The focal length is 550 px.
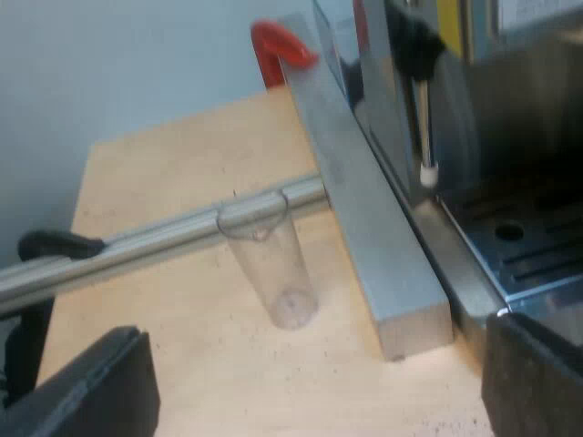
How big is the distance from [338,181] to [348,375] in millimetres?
169

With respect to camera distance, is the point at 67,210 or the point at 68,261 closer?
the point at 68,261

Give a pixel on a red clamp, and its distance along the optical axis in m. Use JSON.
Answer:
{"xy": [278, 45], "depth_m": 0.678}

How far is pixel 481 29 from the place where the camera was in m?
0.232

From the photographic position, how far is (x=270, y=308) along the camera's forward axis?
1.393ft

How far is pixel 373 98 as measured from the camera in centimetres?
47.1

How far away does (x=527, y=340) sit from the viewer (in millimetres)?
100

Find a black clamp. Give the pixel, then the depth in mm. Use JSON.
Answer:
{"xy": [55, 244], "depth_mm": 534}

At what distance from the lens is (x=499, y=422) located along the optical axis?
0.365ft

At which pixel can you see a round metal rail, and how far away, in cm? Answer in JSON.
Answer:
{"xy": [155, 241], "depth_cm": 52.7}

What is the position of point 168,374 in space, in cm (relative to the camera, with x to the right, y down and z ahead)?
(-10.1, 11.1, 43.4)

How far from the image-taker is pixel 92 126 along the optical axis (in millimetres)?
810

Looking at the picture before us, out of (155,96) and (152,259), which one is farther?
(155,96)

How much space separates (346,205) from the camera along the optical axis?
452 millimetres

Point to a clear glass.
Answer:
(271, 266)

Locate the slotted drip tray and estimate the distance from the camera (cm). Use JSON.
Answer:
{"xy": [537, 255], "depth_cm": 36.4}

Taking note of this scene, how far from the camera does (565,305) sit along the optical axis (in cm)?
33.7

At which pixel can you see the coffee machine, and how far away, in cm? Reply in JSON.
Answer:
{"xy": [510, 118], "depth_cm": 39.3}

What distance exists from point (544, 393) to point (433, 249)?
309 mm

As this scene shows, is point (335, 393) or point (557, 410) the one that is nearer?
point (557, 410)

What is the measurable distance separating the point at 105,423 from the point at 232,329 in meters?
0.360

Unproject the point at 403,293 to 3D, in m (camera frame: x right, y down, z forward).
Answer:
(0.070, 0.041, 0.373)

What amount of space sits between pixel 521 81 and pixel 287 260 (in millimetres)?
200
